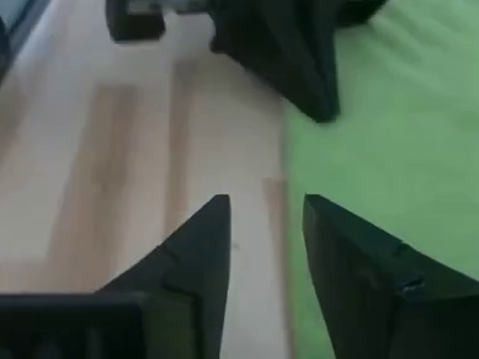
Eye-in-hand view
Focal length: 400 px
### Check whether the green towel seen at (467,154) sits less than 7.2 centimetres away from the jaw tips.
No.

